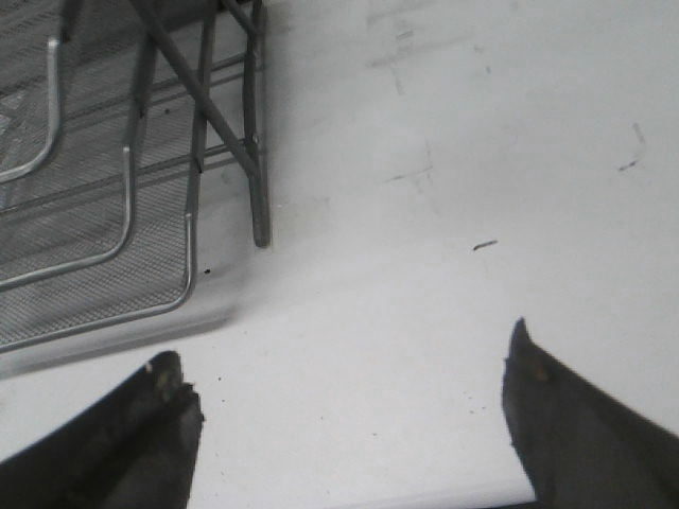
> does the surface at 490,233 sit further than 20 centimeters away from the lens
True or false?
true
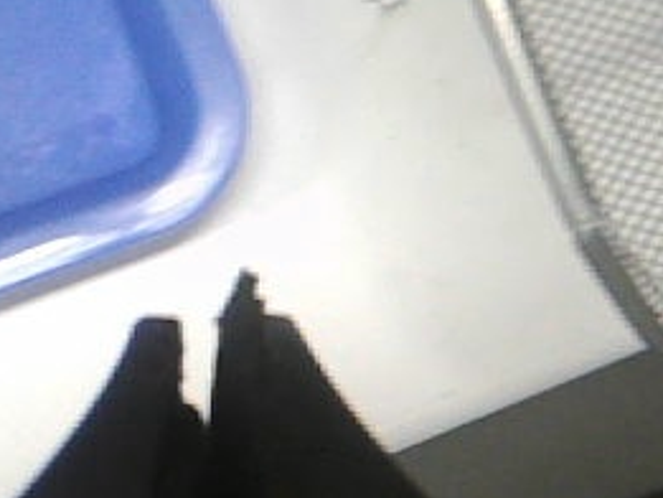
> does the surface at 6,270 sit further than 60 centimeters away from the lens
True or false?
false
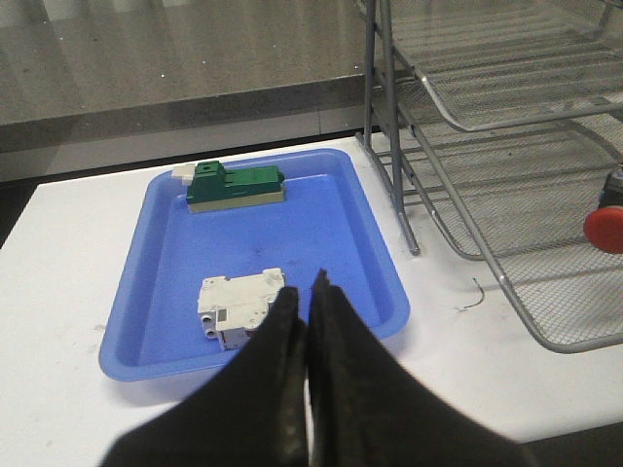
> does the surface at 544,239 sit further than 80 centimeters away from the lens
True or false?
false
